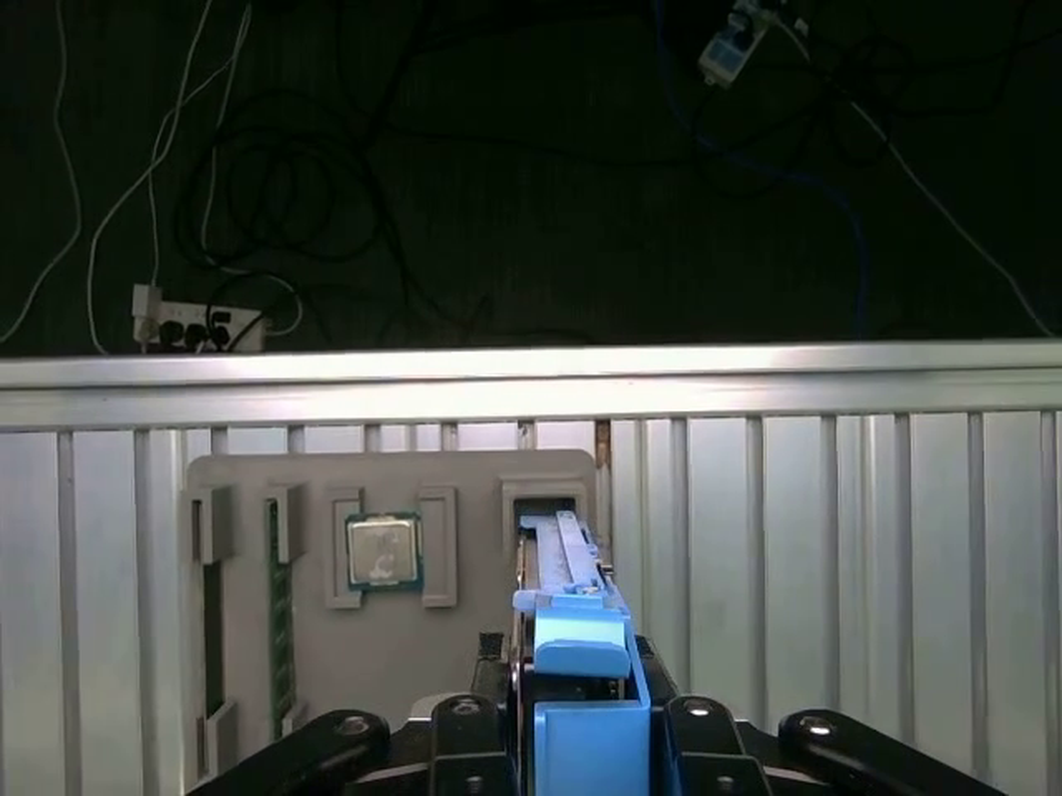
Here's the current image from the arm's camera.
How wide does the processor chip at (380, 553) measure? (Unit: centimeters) I'd estimate 3.5 centimeters.
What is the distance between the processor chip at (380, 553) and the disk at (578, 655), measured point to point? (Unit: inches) Somewhere around 8.2 inches.
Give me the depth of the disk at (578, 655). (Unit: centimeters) The disk at (578, 655) sits about 12.9 centimeters away.
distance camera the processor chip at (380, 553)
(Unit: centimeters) The depth is 32.0 centimeters.
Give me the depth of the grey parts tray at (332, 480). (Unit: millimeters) The camera is 330 millimeters from the grey parts tray at (332, 480).
